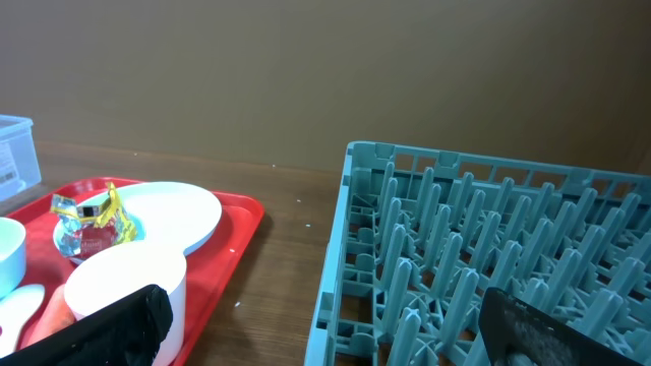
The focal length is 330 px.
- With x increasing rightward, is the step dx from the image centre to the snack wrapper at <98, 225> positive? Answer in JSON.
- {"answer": "no"}
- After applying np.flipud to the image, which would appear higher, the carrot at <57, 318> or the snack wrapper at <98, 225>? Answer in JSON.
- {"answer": "the carrot"}
